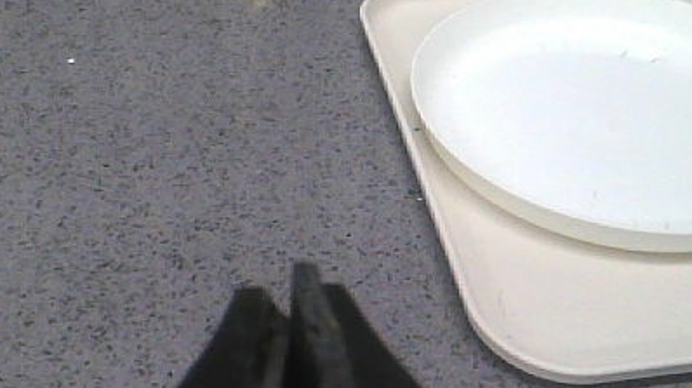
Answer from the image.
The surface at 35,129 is 0 mm above the countertop.
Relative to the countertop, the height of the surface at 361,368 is 168 mm.
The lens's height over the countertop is 246 mm.
